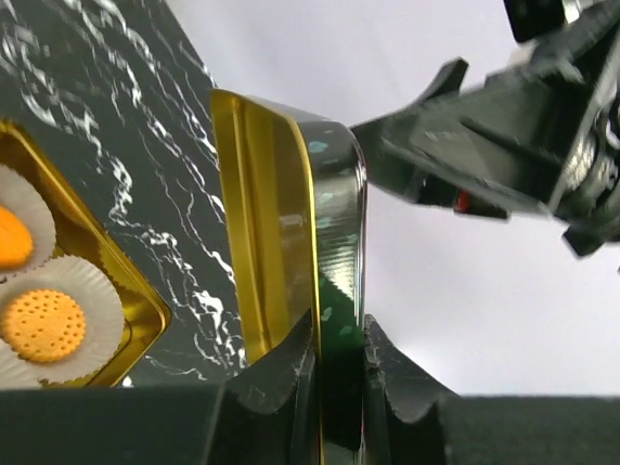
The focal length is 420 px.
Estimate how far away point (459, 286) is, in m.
0.725
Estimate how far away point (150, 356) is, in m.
0.350
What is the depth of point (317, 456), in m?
0.103
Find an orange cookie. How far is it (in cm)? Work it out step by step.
Location: (43, 322)
Opposite edges: (43, 289), (43, 362)
Size in pixels = 362 − 289 = 73 px
True size ≈ 4.7 cm
Depth = focal length × true size / size in pixels = 420 × 4.7 / 73 = 27.0 cm
